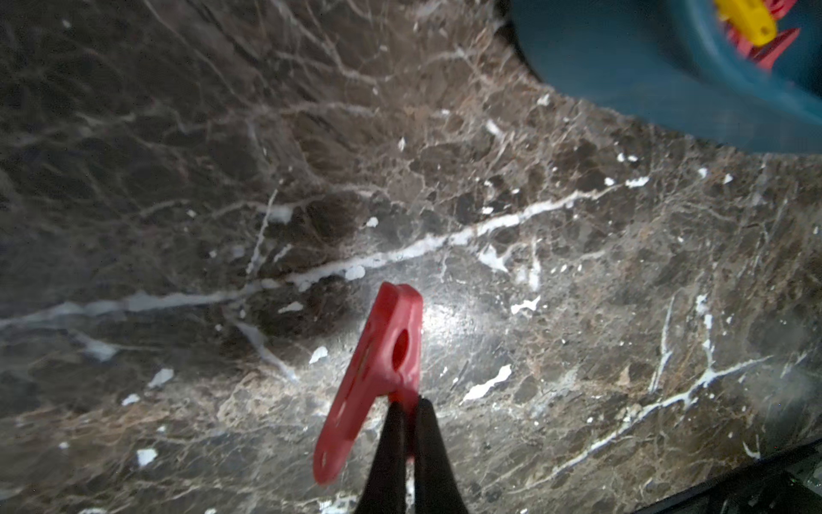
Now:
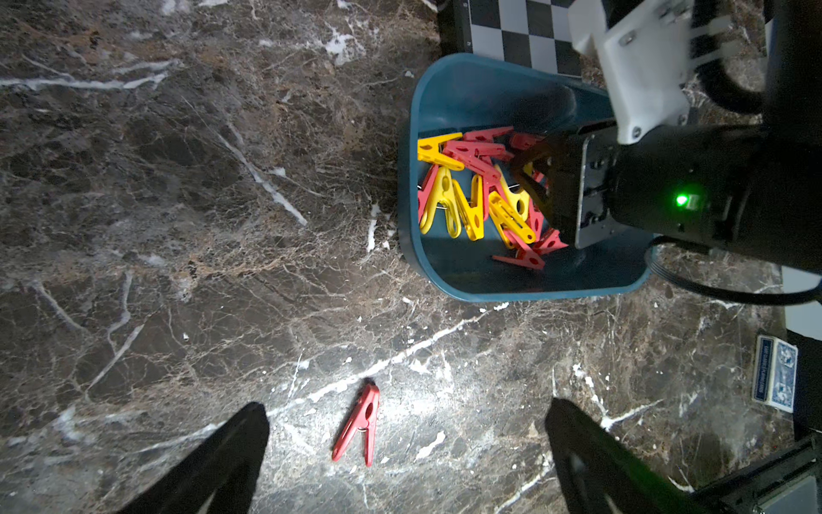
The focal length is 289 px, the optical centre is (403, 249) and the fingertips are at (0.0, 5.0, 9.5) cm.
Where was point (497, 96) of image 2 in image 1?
out of view
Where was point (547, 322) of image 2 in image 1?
[688, 224]
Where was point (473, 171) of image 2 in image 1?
out of view
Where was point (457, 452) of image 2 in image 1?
[523, 397]
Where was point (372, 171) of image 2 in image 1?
out of view
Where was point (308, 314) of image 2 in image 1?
[292, 104]
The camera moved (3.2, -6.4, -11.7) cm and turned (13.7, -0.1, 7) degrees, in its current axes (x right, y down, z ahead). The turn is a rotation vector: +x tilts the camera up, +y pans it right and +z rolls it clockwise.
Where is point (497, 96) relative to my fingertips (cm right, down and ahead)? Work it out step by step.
Same point in image 1: out of view, so can't triangulate
Estimated depth ≈ 24.7 cm
Right of the camera ≈ 8.1 cm
Down from the camera ≈ -12.3 cm
Offset = (right, down, depth) - fingertips = (8.1, -12.3, 24.7) - (0.0, 5.0, 9.5) = (8.1, -17.3, 15.2) cm
Between the fingers? no
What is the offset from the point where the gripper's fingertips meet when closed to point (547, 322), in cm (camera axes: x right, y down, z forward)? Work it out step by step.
Same point in image 1: (688, 224)
Lens distortion: small
Without the rotation = (688, 224) rotated by (-13.7, 0.1, -7) degrees = (686, 259)
Shift in x = 686 - 547 = 139 px
Pixels from centre = 686 - 403 = 283 px
Depth = (focal length × move right - pixels from centre × move ahead) / shift = (289 × 3.2 - 283 × (-11.7)) / 139 = (924.8 - (-3311.1)) / 139 = 4235.9 / 139 = 30.5 cm
Right of the camera ≈ 15.2 cm
Down from the camera ≈ 7.2 cm
Offset = (right, down, depth) - fingertips = (15.2, 7.2, 30.5) - (0.0, 5.0, 9.5) = (15.2, 2.2, 21.0) cm
Between the fingers? no
